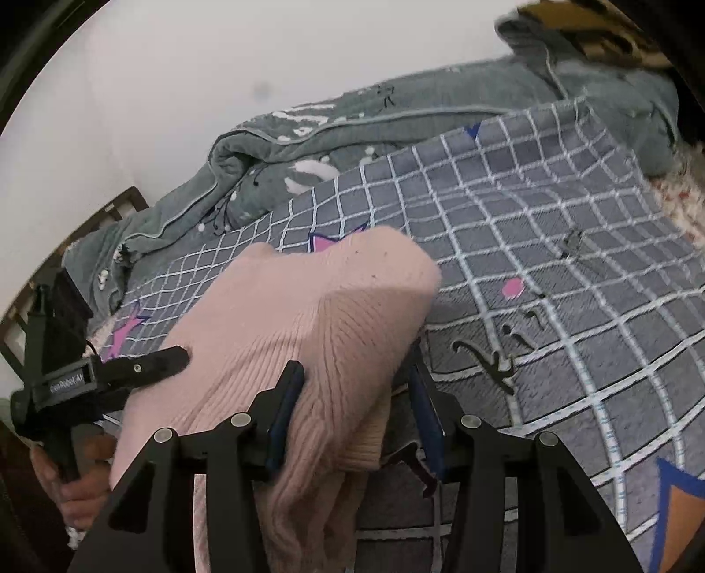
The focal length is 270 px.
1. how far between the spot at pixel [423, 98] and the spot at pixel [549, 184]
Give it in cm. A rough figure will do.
24
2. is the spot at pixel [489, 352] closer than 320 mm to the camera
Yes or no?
yes
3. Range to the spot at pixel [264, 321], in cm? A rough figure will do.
16
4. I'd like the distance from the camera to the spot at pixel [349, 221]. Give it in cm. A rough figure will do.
36
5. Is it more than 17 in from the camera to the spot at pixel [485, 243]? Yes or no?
no
